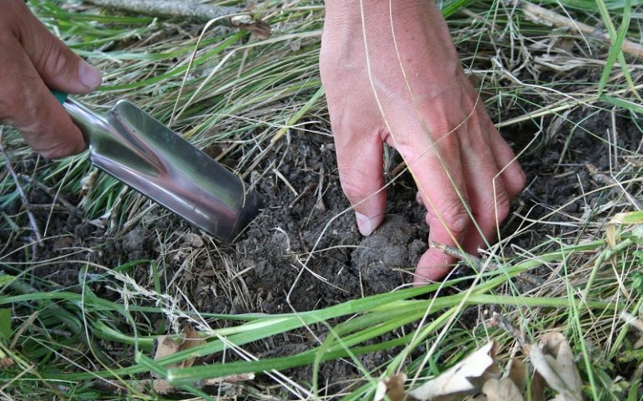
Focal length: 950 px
**Question:** What's the 3D distance the garden trowel seen at (165, 167) to the dried leaf seen at (176, 347), in centimeters?
**Answer:** Approx. 15.1 cm.

